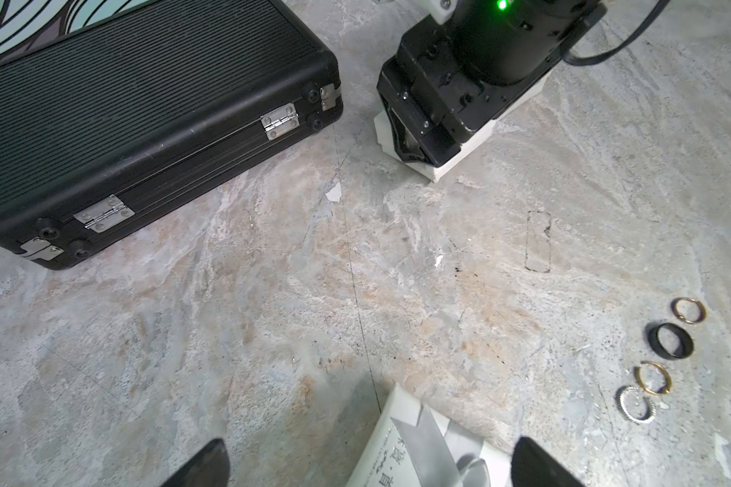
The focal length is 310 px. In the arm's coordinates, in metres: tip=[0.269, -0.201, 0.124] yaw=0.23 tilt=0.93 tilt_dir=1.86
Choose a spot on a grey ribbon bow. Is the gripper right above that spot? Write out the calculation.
Grey ribbon bow: pixel (455, 485)
Where the gripper would land: (382, 441)
Offset right in the picture ≈ 0.037 m
Offset up in the picture ≈ -0.019 m
Picture right, in the arm's axes = (cos(yaw), sin(yaw)) = (cos(0.23), sin(0.23)) = (0.974, 0.228)
Picture up, in the arm's axes = (-sin(yaw), cos(yaw)) = (-0.228, 0.974)
Move = offset right · picture right + offset up · picture up = 0.037 · (0.974, 0.228) + (-0.019) · (-0.228, 0.974) = (0.040, -0.010) m
Goal = tip + move = (0.269, -0.201) + (0.040, -0.010) = (0.309, -0.211) m
Length of the move = √(0.040² + (-0.010)²) = 0.041 m
Lined up (within 0.02 m)? 0.041 ≥ 0.02, so no
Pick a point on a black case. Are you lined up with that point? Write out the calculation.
Black case: pixel (127, 116)
Where the gripper would land: (382, 441)
Offset right in the picture ≈ -0.204 m
Offset up in the picture ≈ 0.224 m
Picture right, in the arm's axes = (cos(yaw), sin(yaw)) = (cos(0.23), sin(0.23)) = (0.974, 0.228)
Picture up, in the arm's axes = (-sin(yaw), cos(yaw)) = (-0.228, 0.974)
Move = offset right · picture right + offset up · picture up = -0.204 · (0.974, 0.228) + 0.224 · (-0.228, 0.974) = (-0.250, 0.172) m
Goal = tip + move = (0.269, -0.201) + (-0.250, 0.172) = (0.019, -0.029) m
Length of the move = √((-0.250)² + 0.172²) = 0.303 m
Lined up (within 0.02 m)? 0.303 ≥ 0.02, so no
